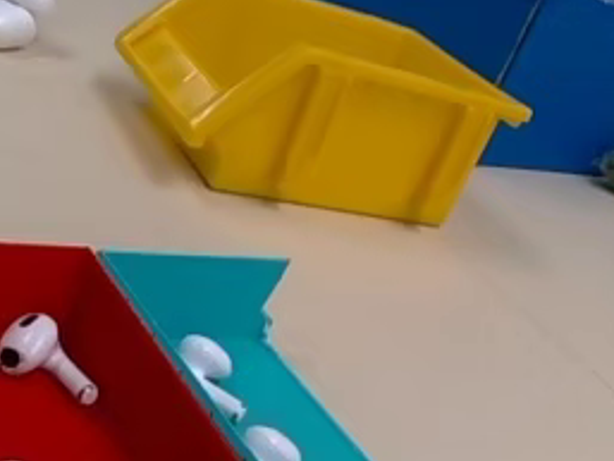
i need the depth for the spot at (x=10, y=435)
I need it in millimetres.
roughly 238 millimetres
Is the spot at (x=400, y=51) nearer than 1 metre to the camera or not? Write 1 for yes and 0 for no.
1
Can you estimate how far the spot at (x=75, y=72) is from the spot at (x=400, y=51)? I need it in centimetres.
roughly 19.5 centimetres
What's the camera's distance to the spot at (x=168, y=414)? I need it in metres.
roughly 0.236 metres
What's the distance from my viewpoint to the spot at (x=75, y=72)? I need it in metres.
roughly 0.531 metres
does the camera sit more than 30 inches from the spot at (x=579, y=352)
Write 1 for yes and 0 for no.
0
